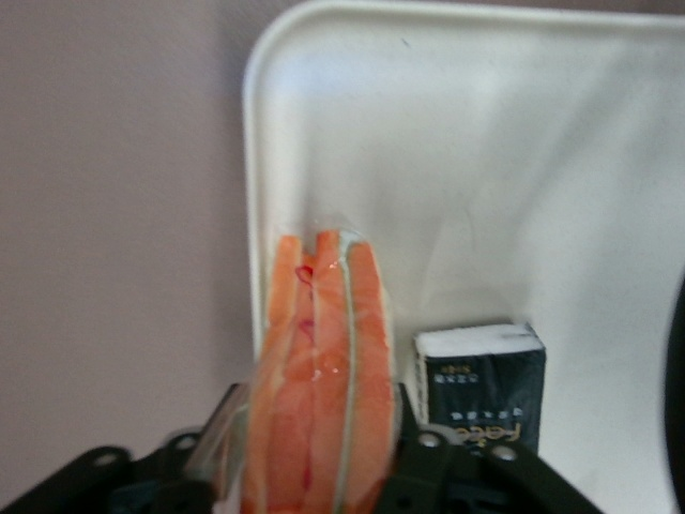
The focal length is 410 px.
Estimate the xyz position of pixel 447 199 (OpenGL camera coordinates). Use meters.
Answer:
(0.043, 0.024, -0.174)

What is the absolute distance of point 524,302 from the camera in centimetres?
19.4

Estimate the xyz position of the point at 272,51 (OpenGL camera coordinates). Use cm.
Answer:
(-2.8, 7.6, -15.1)

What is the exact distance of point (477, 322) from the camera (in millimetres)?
197

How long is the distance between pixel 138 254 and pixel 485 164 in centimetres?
15.5

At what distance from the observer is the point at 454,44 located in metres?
0.152

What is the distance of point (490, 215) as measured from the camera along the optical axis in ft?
0.582

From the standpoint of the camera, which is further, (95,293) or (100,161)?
(95,293)

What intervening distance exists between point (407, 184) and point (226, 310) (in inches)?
3.98

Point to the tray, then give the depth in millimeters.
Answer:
(450, 130), 163 millimeters

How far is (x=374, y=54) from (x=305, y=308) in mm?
97

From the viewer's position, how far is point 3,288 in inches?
7.43

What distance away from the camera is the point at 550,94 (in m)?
0.159

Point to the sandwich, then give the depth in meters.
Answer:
(321, 364), 0.125 meters

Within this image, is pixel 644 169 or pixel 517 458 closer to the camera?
pixel 517 458

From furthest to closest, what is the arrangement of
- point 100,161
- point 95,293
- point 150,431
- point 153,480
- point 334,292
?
point 150,431, point 95,293, point 100,161, point 334,292, point 153,480

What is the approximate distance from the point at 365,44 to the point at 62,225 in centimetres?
14.8

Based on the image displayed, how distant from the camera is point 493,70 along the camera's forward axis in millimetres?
155

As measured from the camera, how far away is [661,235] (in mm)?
183
